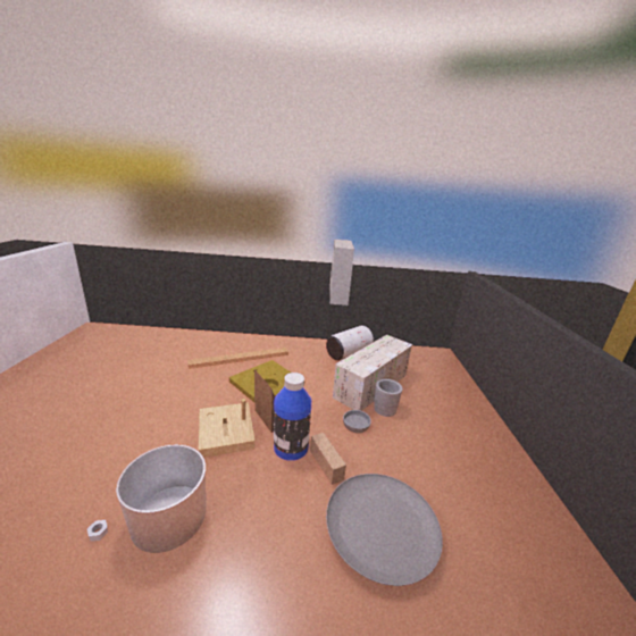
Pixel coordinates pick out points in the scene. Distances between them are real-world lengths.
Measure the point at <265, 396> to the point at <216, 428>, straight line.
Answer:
approx. 9.8 cm
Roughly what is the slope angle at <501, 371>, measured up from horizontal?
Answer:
approx. 90°
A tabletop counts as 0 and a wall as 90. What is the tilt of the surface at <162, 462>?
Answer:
approx. 88°
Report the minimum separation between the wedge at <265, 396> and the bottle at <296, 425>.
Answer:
approx. 1.7 cm
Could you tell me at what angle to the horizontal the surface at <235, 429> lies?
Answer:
approx. 0°
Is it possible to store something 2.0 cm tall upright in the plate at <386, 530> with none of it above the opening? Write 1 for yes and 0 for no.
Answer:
0
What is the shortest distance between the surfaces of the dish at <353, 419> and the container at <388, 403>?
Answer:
approx. 3.2 cm
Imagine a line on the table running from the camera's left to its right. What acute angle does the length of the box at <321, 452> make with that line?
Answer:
approx. 63°
